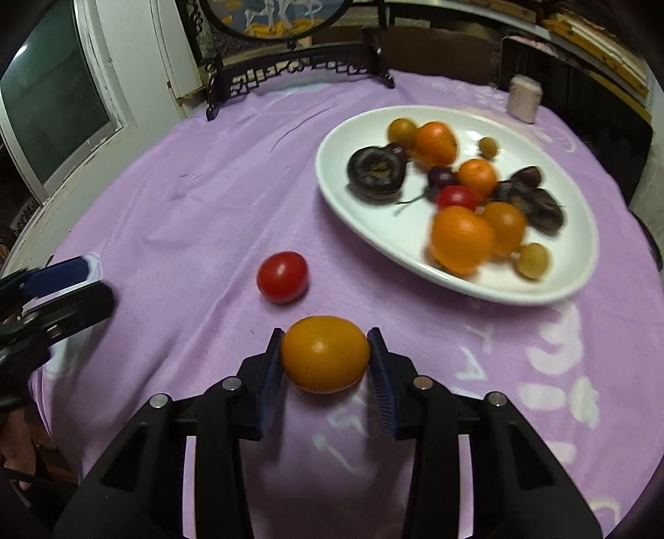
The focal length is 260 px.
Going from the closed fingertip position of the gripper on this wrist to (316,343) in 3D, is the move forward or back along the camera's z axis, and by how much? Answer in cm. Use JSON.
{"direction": "back", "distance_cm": 2.9}

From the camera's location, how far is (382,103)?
0.343 metres

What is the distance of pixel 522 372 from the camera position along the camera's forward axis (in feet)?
0.360

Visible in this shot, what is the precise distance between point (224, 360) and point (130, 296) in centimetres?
11.3

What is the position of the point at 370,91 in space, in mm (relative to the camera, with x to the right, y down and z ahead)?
(79, -340, 393)

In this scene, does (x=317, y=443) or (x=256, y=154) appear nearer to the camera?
(x=317, y=443)

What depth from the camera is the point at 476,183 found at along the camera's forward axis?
16.4 centimetres

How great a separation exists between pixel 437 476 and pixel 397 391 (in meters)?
0.037

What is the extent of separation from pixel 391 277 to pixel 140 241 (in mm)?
236

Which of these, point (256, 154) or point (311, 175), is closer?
point (311, 175)

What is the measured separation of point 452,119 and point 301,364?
30.2 cm

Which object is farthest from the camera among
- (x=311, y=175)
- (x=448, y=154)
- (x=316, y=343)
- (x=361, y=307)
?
(x=311, y=175)

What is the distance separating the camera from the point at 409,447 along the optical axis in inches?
3.97

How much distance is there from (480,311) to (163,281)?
9.02 inches

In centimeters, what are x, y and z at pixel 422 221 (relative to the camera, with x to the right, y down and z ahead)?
(6.8, -3.6, 17.5)

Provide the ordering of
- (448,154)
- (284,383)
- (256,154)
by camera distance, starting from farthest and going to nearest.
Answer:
1. (256,154)
2. (448,154)
3. (284,383)

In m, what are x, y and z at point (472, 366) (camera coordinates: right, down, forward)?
(0.080, 0.054, 0.119)

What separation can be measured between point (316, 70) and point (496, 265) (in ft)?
1.740

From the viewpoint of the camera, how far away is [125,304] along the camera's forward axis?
162 mm

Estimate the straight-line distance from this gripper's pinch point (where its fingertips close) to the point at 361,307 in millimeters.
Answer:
31

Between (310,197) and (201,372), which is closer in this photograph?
(201,372)

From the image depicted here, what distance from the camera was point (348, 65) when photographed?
42.1 cm

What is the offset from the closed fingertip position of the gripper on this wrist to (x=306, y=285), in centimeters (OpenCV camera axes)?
(-1.5, -2.8, 2.2)

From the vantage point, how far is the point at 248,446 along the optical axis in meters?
0.107

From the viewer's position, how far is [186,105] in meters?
1.066

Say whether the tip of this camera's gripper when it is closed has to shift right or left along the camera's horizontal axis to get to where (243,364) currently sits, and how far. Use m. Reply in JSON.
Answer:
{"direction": "left", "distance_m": 0.035}

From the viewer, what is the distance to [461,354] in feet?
0.407
